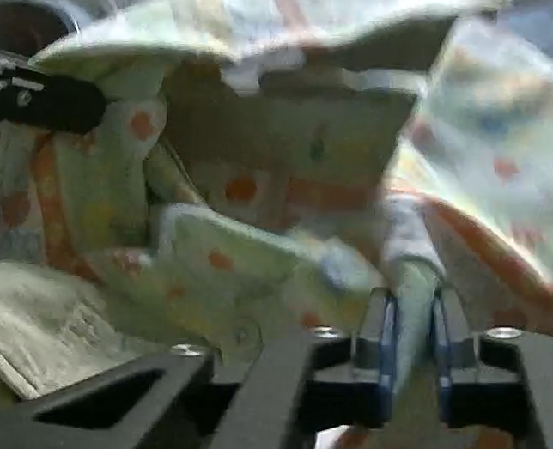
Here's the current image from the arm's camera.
<question>Camera distance of the surface at (269, 386)?
1. 1.3 centimetres
2. 2.4 centimetres
3. 8.3 centimetres
4. 4.5 centimetres</question>
<answer>3. 8.3 centimetres</answer>
<question>whats closer to the camera the surface at (289, 126) or the surface at (148, 294)
1. the surface at (289, 126)
2. the surface at (148, 294)</question>
<answer>2. the surface at (148, 294)</answer>
<question>Find the depth of the surface at (140, 271).
1. 63.8 centimetres
2. 29.5 centimetres
3. 20.1 centimetres
4. 43.4 centimetres</question>
<answer>3. 20.1 centimetres</answer>
<question>Please report the distance between the lens and the surface at (219, 93).
1. 5.6 centimetres
2. 24.5 centimetres
3. 11.8 centimetres</question>
<answer>2. 24.5 centimetres</answer>
<question>Give the 3D distance separating the surface at (219, 93) and the surface at (269, 386).
1. 17.9 centimetres
2. 2.6 centimetres
3. 9.5 centimetres
4. 5.0 centimetres</question>
<answer>1. 17.9 centimetres</answer>
<question>Which is closer to the camera if you compare the surface at (272, 361) and the surface at (244, 195)?
1. the surface at (244, 195)
2. the surface at (272, 361)</question>
<answer>2. the surface at (272, 361)</answer>
